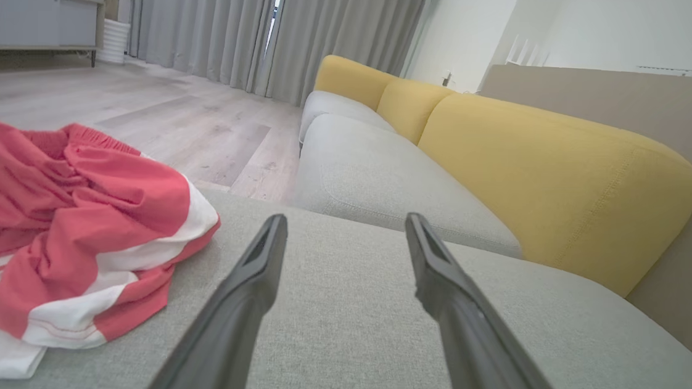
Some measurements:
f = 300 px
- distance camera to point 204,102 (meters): 2.38
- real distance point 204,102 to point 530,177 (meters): 2.35
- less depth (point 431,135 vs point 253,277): point 253,277
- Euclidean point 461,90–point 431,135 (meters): 0.69
